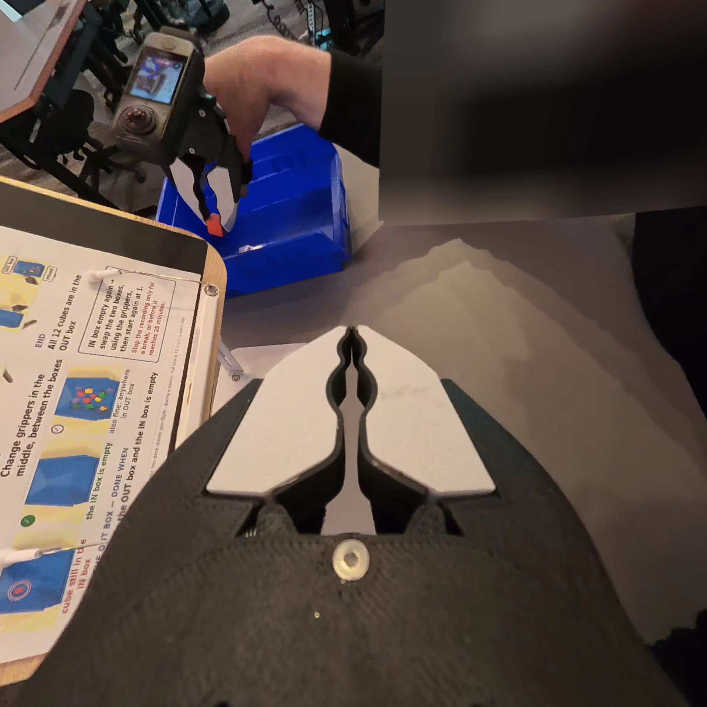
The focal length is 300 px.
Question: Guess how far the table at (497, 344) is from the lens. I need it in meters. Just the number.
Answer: 0.36

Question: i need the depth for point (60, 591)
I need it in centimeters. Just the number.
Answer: 19

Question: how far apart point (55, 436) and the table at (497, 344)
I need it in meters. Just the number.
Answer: 0.42

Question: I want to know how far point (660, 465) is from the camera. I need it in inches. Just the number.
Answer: 11

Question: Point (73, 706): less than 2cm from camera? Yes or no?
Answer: no

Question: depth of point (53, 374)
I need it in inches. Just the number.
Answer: 9

